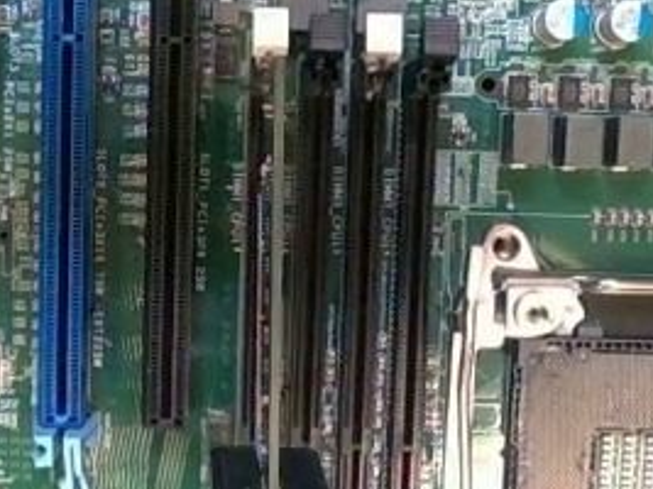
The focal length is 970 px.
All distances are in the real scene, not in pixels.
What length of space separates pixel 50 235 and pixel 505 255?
91 millimetres

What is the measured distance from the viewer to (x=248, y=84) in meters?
0.191

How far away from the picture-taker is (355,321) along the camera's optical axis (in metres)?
0.195

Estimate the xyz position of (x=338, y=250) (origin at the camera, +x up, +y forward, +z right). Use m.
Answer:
(-0.001, 0.196, 0.002)

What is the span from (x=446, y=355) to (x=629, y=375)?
0.124 feet

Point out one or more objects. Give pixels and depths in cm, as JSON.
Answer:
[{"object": "ram", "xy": [267, 282], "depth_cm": 19.4}]

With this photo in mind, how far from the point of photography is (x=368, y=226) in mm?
194

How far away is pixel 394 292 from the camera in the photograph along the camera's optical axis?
0.197 meters

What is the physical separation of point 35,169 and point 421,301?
0.269ft

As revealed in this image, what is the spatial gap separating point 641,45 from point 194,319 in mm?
105

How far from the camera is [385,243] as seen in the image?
196 mm

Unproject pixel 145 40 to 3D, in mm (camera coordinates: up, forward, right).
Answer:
(41, 188, -36)

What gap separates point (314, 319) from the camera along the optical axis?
0.195m

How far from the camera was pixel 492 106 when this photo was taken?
0.199 meters

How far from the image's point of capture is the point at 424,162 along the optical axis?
19.5 cm
